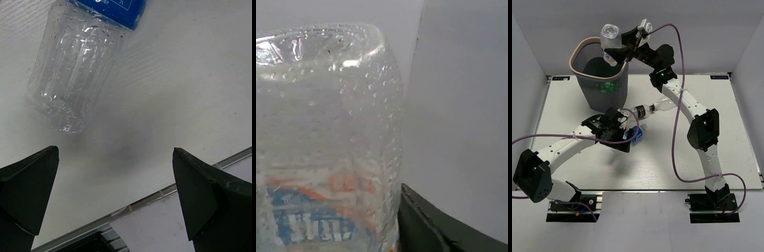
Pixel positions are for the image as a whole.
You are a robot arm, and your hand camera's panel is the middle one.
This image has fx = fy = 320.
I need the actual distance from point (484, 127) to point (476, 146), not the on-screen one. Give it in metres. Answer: 0.03 metres
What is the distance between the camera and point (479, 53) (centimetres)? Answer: 53 centimetres
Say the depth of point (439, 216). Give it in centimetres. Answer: 10 centimetres
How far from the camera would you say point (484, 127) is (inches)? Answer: 20 inches
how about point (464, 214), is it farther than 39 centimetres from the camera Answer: yes
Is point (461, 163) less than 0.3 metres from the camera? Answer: no
